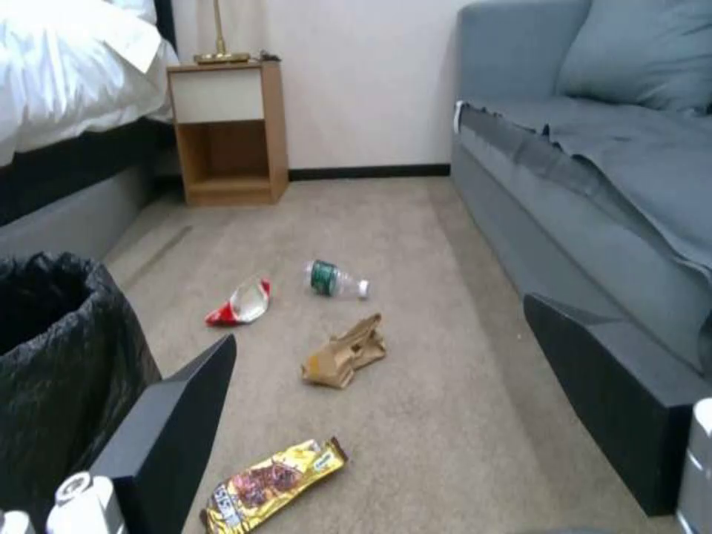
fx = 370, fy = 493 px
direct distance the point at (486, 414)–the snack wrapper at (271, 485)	35.7 cm
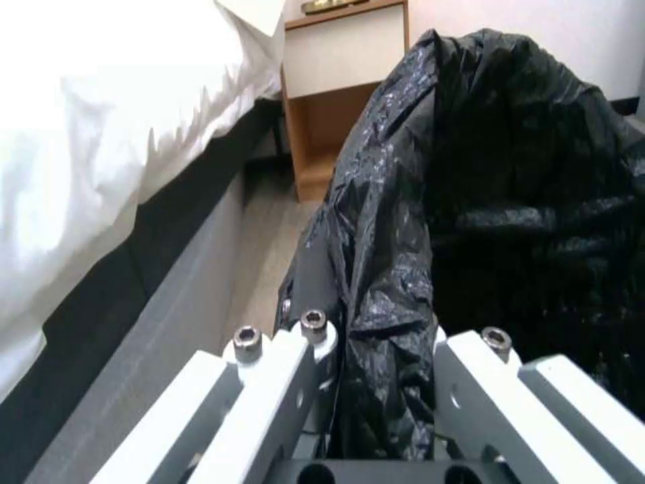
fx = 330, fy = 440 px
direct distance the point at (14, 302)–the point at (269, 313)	51.0 cm
